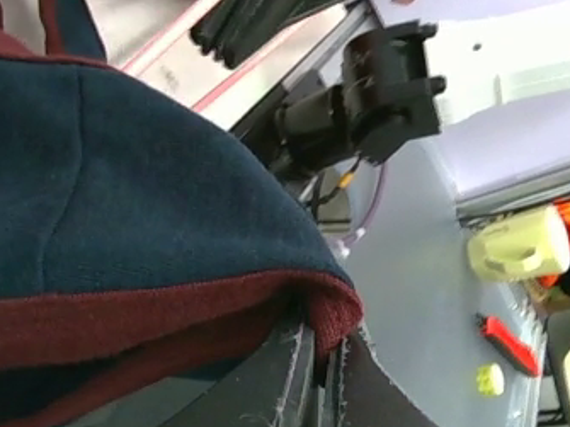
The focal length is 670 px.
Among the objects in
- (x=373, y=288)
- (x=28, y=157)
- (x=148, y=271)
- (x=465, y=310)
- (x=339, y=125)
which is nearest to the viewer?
(x=148, y=271)

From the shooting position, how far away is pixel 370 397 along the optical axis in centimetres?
8.8

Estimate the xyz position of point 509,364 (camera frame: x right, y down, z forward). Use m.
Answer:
(0.299, 0.202, 0.861)

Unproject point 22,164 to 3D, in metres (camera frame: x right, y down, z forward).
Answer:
(-0.063, -0.012, 0.168)

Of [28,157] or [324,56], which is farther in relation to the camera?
[324,56]

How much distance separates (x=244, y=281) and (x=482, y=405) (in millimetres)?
706

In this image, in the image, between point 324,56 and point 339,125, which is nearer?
point 339,125

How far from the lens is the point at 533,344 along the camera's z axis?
96.0 centimetres

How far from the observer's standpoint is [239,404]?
88mm

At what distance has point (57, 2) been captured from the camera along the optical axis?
34.3 centimetres

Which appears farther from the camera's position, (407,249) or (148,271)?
(407,249)

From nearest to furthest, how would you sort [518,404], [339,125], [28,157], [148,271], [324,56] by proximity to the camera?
[148,271], [28,157], [339,125], [324,56], [518,404]

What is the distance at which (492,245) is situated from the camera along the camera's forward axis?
2.676ft

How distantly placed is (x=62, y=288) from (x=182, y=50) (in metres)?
0.41

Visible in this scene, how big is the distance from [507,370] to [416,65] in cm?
52.1

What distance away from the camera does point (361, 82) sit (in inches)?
19.79

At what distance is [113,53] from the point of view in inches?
17.98

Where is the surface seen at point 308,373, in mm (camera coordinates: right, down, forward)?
(4, 25, 102)

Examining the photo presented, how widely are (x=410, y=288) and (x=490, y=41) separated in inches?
12.08

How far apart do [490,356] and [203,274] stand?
2.492 ft

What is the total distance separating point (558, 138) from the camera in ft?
2.64

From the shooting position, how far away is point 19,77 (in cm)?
17.6

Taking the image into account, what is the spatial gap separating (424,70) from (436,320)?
340 mm
